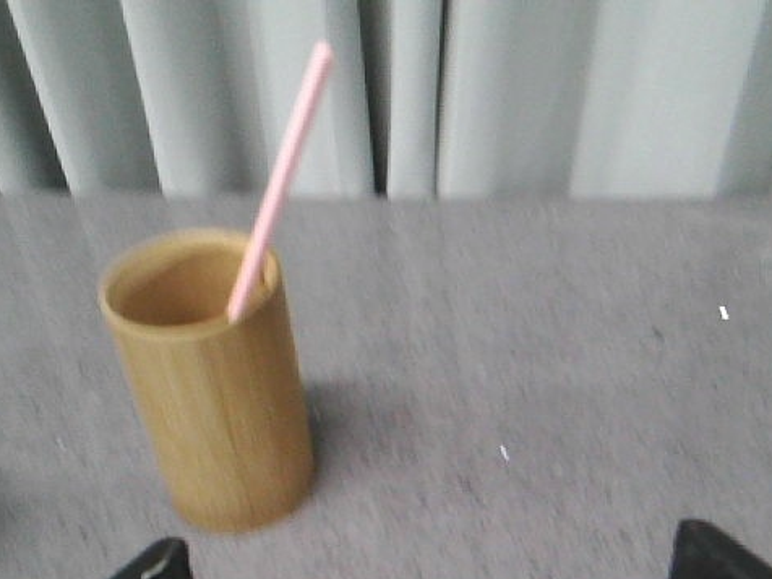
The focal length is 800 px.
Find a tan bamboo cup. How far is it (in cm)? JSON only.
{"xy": [216, 385], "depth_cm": 34.5}
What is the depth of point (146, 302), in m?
0.380
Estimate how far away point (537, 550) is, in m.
0.399
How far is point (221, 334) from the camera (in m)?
0.332
